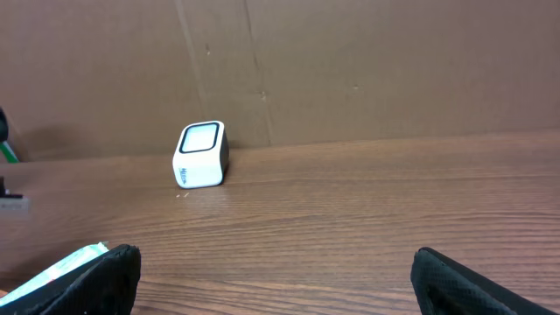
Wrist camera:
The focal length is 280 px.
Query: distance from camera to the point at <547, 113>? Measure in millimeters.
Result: roughly 516 millimeters
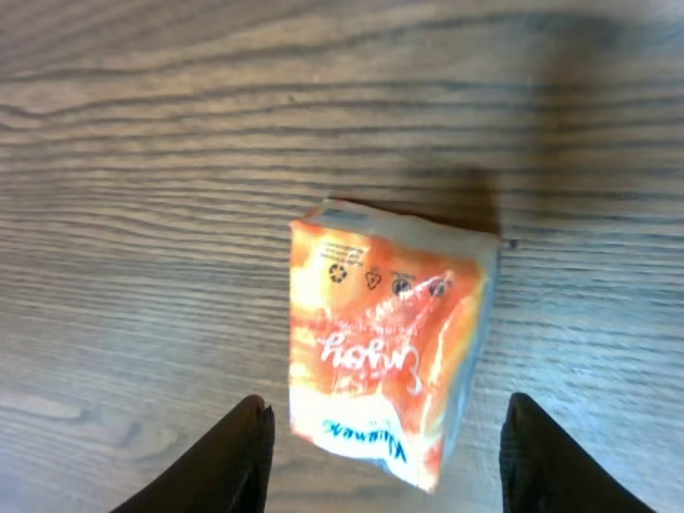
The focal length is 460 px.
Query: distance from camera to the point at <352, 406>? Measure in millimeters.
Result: roughly 131 millimeters
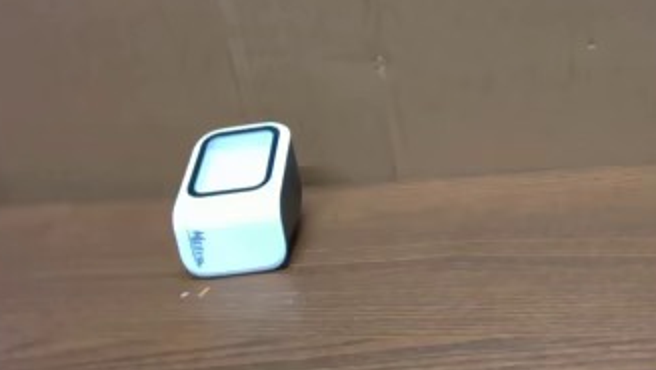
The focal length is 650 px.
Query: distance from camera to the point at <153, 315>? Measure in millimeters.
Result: roughly 514 millimeters
